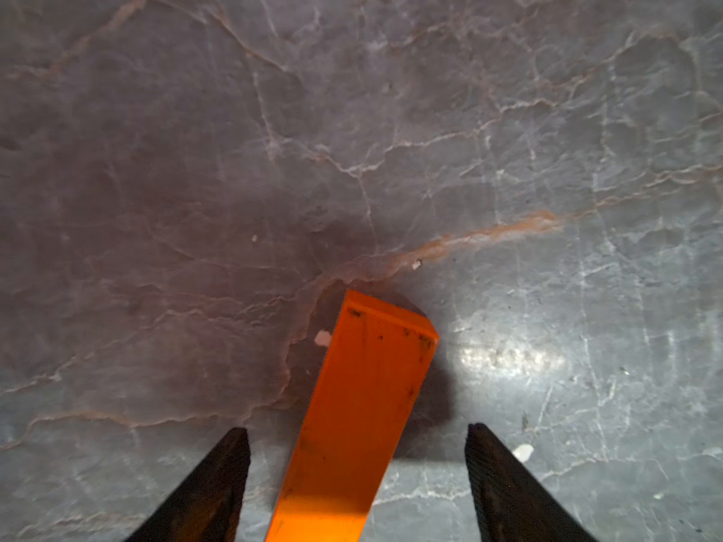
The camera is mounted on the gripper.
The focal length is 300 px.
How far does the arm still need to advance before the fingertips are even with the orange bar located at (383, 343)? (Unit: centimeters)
approximately 0.5 cm
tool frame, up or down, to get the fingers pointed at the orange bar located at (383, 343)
up
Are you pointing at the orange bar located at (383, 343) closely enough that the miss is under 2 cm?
no
